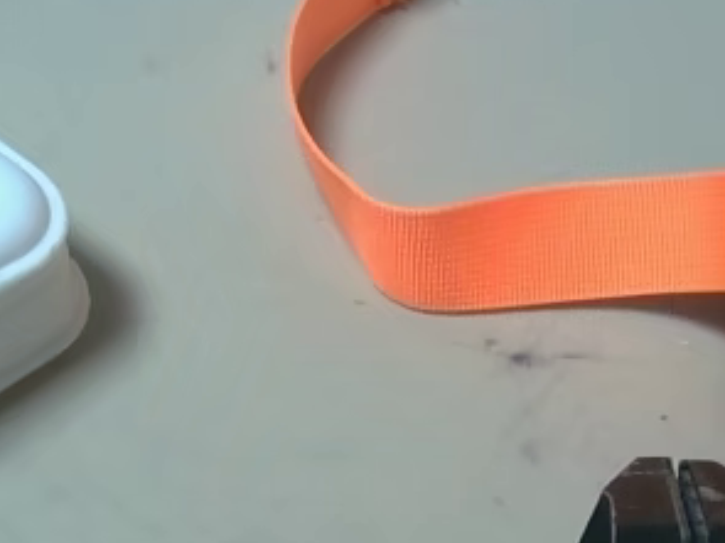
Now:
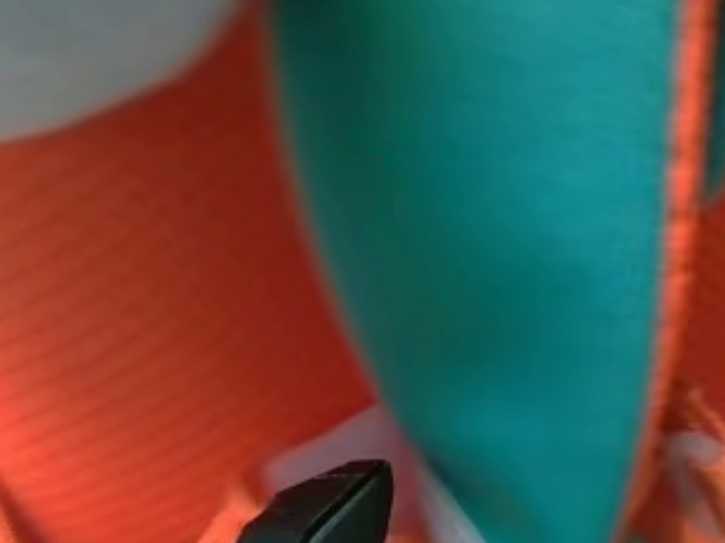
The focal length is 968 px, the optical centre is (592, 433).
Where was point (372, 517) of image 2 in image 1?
on the gripper
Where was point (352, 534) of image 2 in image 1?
on the gripper
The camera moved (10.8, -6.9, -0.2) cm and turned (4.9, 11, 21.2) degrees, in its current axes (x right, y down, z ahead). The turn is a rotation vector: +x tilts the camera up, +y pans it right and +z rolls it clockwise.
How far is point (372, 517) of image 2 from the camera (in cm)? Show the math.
Same point in image 1: it moves with the camera, so can't triangulate
Depth ~ 11.7 cm
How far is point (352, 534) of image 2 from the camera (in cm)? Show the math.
Same point in image 1: it moves with the camera, so can't triangulate
Depth ~ 10.9 cm
